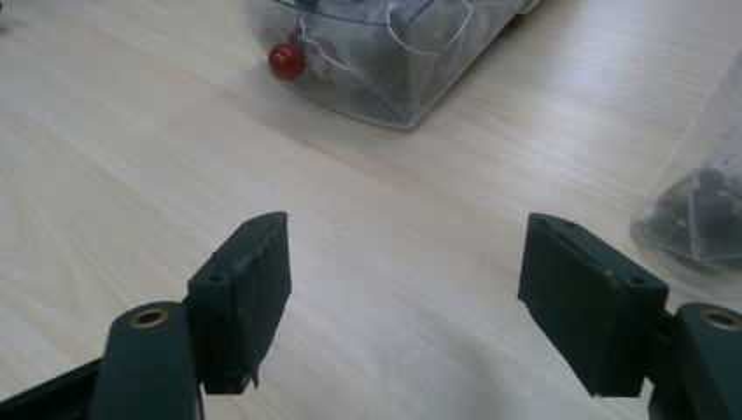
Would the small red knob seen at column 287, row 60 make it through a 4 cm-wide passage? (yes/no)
yes
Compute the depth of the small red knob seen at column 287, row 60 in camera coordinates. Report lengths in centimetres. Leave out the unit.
18
